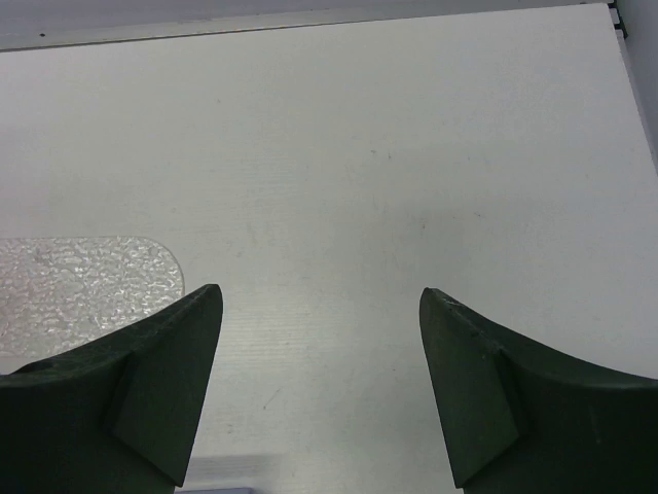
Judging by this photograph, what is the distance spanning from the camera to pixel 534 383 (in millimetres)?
68

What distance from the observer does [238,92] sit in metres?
0.446

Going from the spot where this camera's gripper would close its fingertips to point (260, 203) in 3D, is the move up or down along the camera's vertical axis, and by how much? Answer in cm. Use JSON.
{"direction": "up", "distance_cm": 6.1}

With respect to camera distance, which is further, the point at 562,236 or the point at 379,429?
the point at 562,236

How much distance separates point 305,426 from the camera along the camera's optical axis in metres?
0.350

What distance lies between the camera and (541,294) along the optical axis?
1.206 ft

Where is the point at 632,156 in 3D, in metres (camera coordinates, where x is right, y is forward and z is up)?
(0.305, 0.399, 0.088)

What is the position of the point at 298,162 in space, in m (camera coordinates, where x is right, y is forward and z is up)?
(-0.029, 0.418, 0.086)

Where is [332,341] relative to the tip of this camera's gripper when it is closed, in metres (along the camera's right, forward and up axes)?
(0.008, 0.219, -0.068)

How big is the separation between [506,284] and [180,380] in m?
0.335

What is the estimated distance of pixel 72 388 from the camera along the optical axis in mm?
62

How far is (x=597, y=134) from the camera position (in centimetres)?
40.7

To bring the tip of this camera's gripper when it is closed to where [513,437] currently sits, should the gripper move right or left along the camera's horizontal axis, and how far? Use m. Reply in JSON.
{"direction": "right", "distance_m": 0.038}

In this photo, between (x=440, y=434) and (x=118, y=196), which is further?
(x=118, y=196)

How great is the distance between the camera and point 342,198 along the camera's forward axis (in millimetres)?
405

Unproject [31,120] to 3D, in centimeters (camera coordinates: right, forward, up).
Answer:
(-33.4, 45.2, 14.1)

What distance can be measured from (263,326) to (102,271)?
173mm

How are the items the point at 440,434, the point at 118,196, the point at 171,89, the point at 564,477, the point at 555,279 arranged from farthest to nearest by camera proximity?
the point at 171,89
the point at 118,196
the point at 555,279
the point at 440,434
the point at 564,477

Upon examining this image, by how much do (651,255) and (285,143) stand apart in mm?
368

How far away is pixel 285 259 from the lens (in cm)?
39.1

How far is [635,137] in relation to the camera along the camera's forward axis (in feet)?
1.326

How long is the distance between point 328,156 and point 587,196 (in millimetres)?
257

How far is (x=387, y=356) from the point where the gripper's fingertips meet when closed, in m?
0.234

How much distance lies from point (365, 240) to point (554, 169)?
20.3 centimetres

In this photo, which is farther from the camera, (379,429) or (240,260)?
(240,260)

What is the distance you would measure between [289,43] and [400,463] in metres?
0.443

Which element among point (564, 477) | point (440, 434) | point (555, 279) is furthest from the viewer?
point (555, 279)
